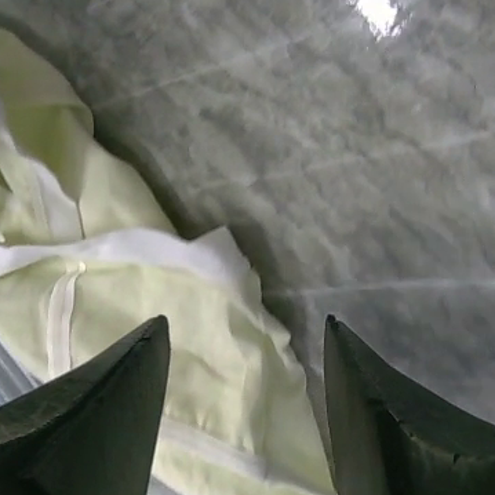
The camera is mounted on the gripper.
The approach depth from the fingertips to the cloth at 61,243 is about 5 cm.
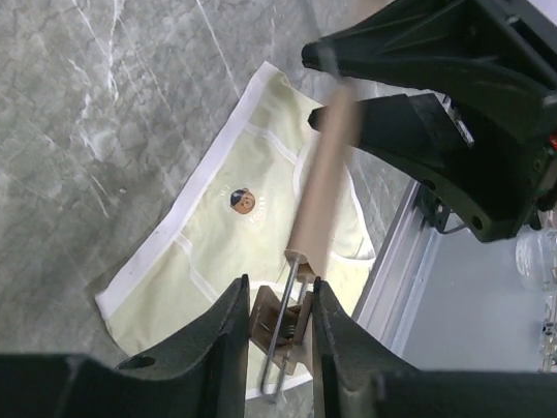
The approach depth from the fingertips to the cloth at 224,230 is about 14 cm.
